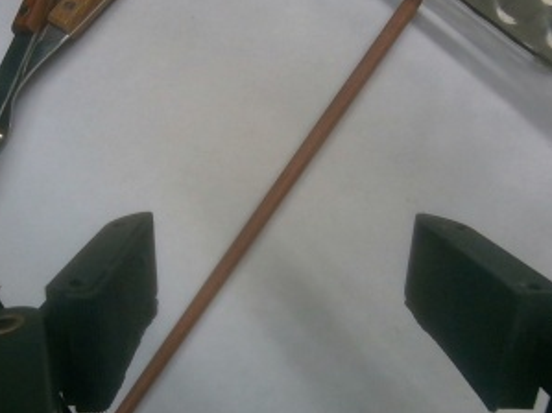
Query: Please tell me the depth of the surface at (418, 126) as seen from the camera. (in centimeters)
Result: 17.8
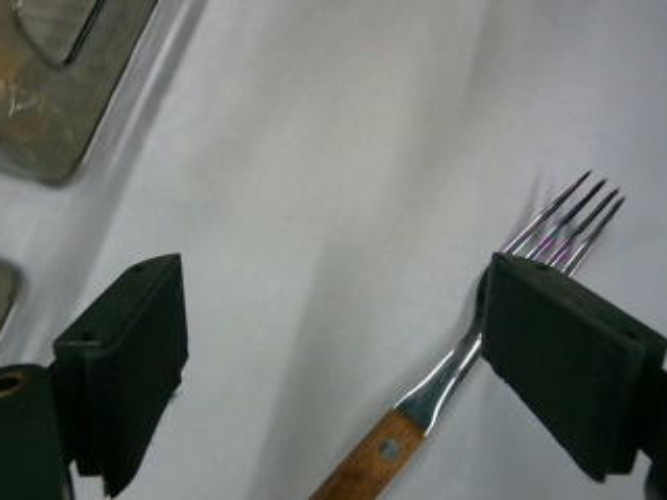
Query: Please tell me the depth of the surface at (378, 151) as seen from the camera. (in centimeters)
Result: 18.5
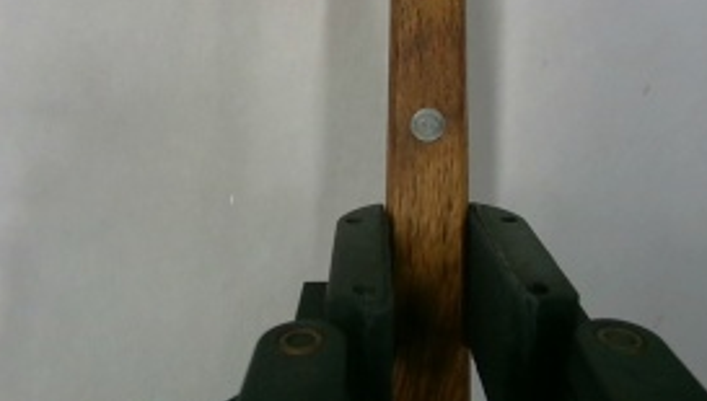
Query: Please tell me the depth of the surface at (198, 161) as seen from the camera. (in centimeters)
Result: 13.9
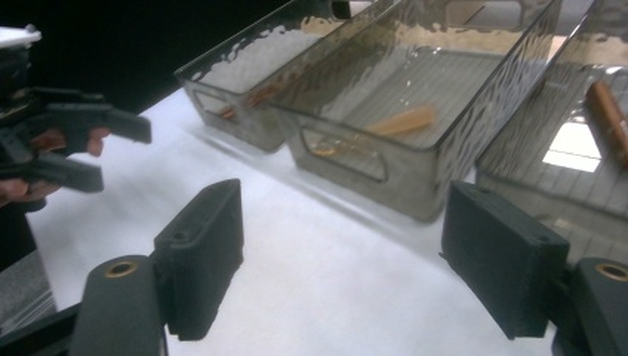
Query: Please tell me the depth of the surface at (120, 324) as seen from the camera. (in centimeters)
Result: 4.9
